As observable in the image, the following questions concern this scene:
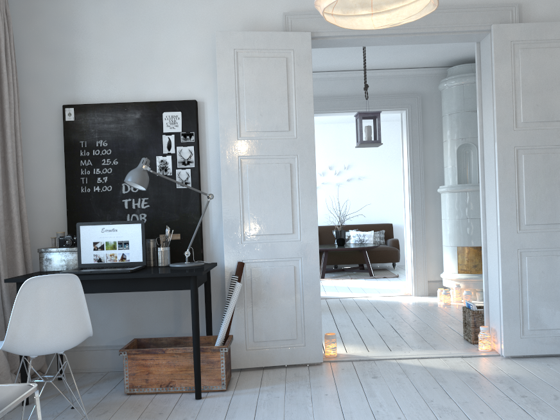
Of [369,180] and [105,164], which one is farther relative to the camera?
[369,180]

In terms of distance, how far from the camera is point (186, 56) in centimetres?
411

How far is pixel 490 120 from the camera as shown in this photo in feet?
13.5

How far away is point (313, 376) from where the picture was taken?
3742 millimetres

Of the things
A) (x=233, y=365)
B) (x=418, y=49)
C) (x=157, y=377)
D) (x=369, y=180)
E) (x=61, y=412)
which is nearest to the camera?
(x=61, y=412)

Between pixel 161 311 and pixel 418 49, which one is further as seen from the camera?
pixel 418 49

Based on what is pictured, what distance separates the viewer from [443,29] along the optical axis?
404cm

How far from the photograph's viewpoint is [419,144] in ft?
23.1

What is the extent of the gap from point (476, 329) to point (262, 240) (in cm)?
188

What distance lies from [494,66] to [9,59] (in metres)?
3.35

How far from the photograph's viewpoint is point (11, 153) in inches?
150

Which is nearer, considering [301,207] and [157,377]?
[157,377]

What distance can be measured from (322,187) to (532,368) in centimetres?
758

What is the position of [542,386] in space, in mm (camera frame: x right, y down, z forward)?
(1550, 1045, 3322)

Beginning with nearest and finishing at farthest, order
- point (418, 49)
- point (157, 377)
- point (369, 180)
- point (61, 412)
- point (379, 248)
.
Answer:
point (61, 412)
point (157, 377)
point (418, 49)
point (379, 248)
point (369, 180)

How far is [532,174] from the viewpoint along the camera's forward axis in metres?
3.96

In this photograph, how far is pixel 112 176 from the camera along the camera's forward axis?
4054mm

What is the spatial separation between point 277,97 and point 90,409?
2.32m

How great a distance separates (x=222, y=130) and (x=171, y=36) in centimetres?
81

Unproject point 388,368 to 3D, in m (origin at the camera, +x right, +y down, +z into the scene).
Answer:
(0.74, 1.08, 3.84)

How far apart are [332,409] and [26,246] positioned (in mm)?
2375

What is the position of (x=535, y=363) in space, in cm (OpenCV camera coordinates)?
(174, 104, 383)

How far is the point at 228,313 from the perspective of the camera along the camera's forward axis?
3.66 metres
